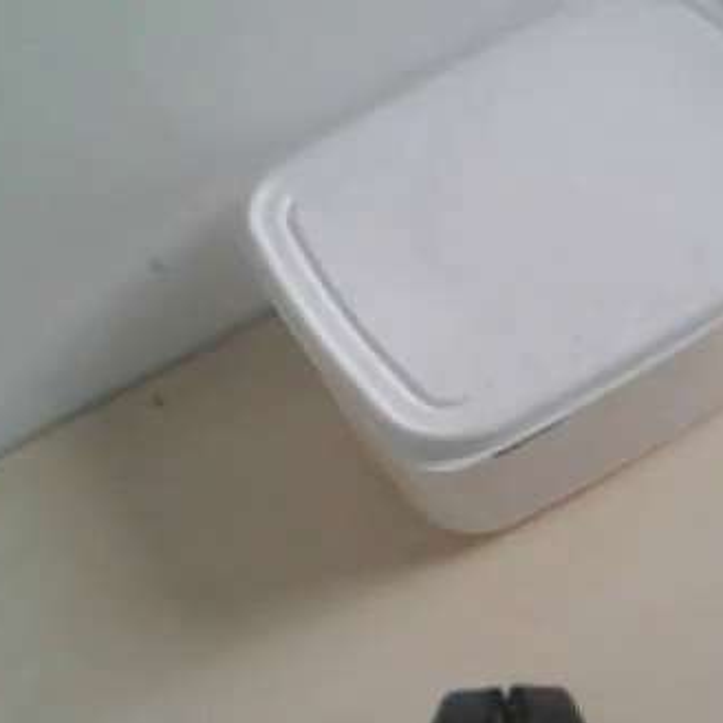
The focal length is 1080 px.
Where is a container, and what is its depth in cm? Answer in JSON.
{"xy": [587, 219], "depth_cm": 33.1}
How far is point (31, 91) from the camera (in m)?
0.30
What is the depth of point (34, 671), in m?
0.34
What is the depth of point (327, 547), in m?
0.35
